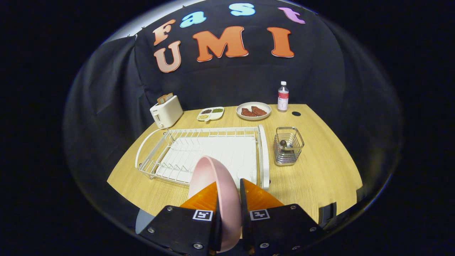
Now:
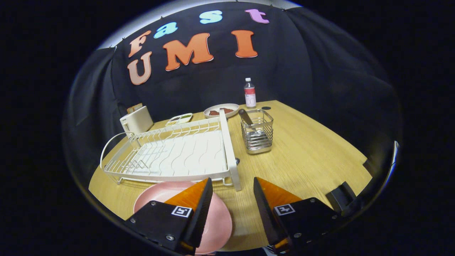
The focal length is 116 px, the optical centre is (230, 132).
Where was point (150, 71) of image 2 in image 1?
[179, 60]
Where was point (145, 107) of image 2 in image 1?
[175, 97]
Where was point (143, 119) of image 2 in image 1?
[173, 109]
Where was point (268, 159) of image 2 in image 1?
[290, 172]
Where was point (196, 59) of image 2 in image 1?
[230, 52]
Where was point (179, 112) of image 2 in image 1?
[210, 104]
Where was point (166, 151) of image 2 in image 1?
[201, 151]
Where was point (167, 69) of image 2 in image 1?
[198, 59]
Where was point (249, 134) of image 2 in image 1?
[280, 148]
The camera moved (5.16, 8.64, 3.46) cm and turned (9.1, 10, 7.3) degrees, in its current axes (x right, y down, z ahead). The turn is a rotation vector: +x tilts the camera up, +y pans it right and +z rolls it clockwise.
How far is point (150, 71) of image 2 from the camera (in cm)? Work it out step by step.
Same point in image 1: (179, 60)
Lens distortion: too large to triangulate
Depth ≈ 57.4 cm
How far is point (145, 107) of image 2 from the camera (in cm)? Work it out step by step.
Same point in image 1: (175, 97)
Lens distortion: too large to triangulate
Depth ≈ 57.1 cm
